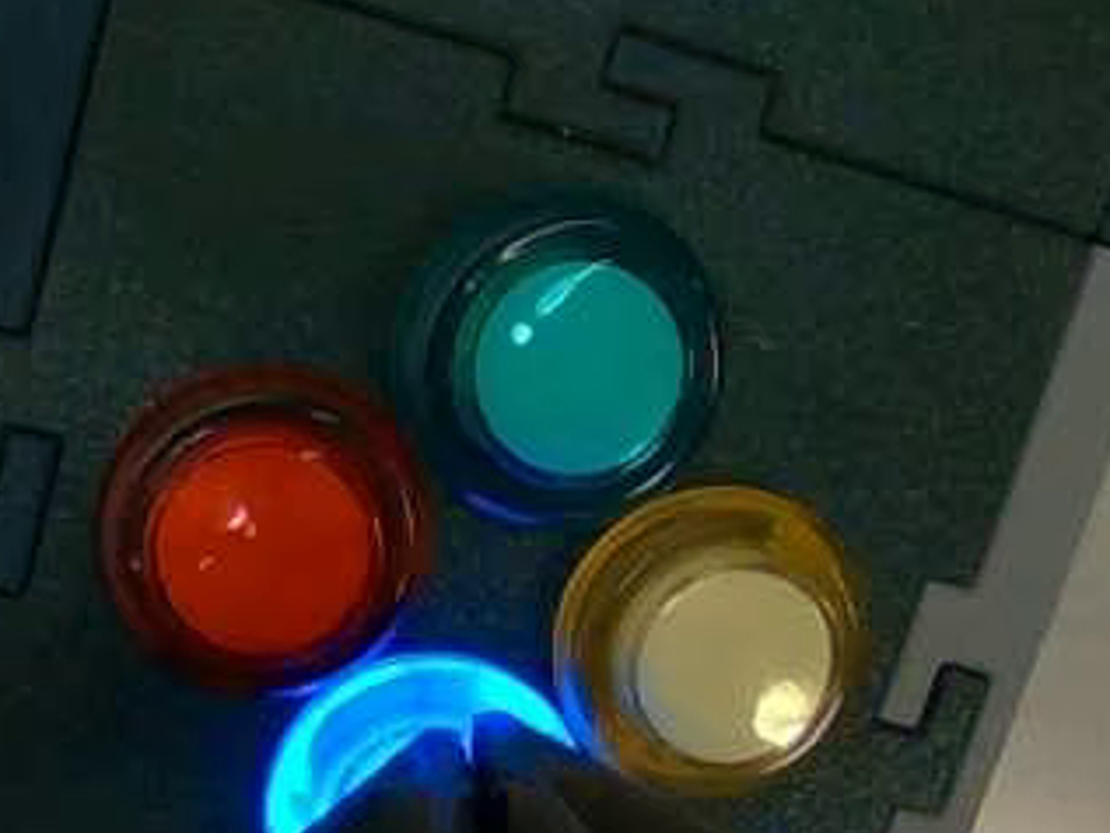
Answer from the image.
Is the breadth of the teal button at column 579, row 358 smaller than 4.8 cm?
Yes.
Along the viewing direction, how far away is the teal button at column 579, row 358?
14.1 cm.
